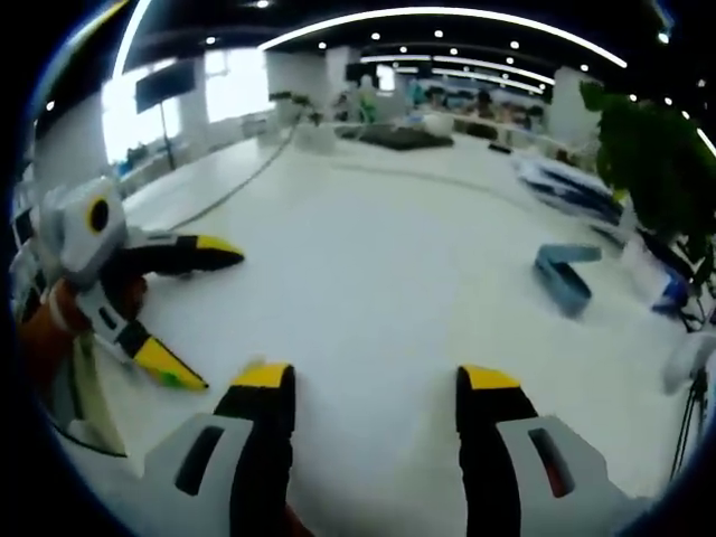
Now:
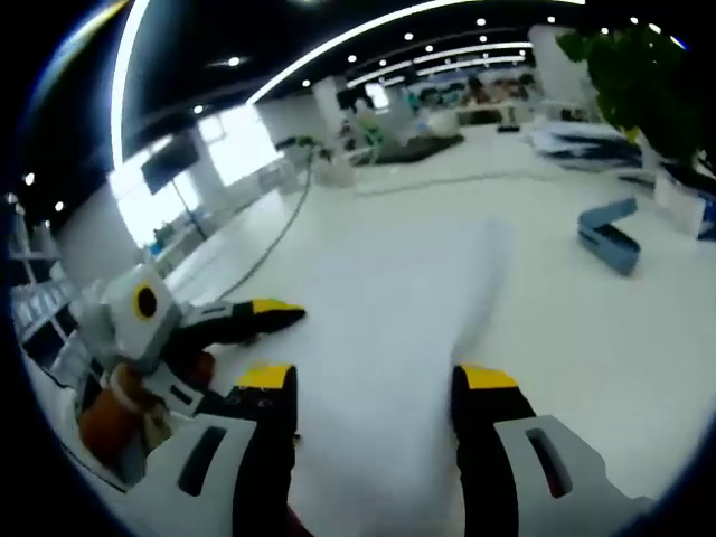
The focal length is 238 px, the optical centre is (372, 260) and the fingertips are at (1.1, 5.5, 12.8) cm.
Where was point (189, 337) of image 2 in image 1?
[129, 259]
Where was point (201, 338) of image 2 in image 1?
[141, 263]
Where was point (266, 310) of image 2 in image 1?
[208, 247]
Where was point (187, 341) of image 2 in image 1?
[126, 264]
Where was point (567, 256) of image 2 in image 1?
[518, 280]
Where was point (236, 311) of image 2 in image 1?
[180, 242]
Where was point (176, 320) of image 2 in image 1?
[121, 239]
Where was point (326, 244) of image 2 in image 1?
[286, 202]
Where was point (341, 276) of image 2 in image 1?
[292, 235]
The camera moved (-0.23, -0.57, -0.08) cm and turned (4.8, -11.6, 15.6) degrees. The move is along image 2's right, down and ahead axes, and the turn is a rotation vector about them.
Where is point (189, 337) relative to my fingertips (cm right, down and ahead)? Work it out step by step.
Same point in image 1: (129, 259)
Lens distortion: too large to triangulate
Estimated depth ≈ 16.2 cm
Right of the camera ≈ -16.8 cm
Down from the camera ≈ 7.1 cm
From the fingertips = (right, down, depth) - fingertips = (-16.8, 7.1, 16.2) - (1.1, 5.5, 12.8) = (-17.9, 1.6, 3.4) cm
Between the fingers? no
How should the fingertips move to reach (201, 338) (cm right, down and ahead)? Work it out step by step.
Same point in image 1: (141, 263)
Lens distortion: too large to triangulate
Estimated depth ≈ 17.2 cm
Right of the camera ≈ -16.0 cm
Down from the camera ≈ 7.3 cm
From the fingertips = (right, down, depth) - fingertips = (-16.0, 7.3, 17.2) - (1.1, 5.5, 12.8) = (-17.1, 1.8, 4.4) cm
Between the fingers? no
